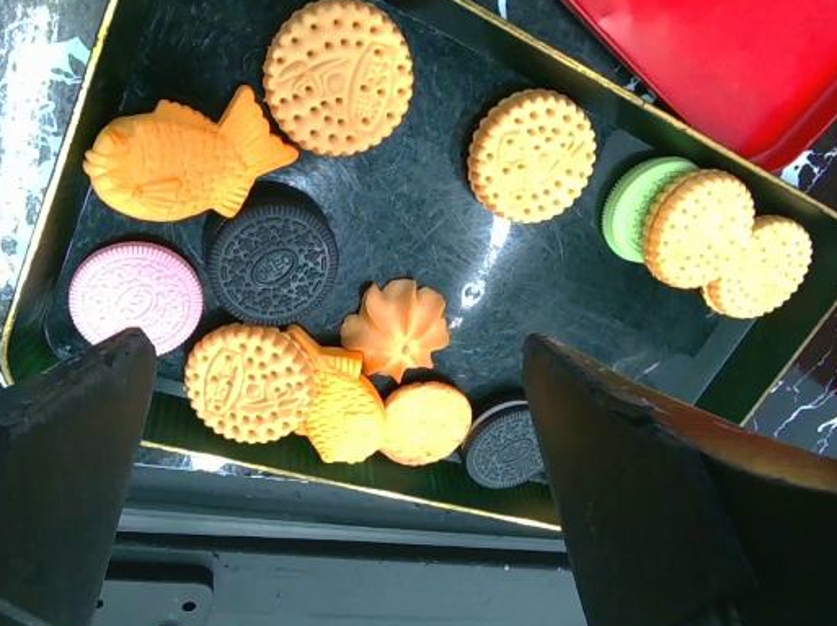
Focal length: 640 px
**Give me the side offset to the black tray at <438, 214>, measured from the fingertips.
A) 34 millimetres left B) 34 millimetres right**
B) 34 millimetres right

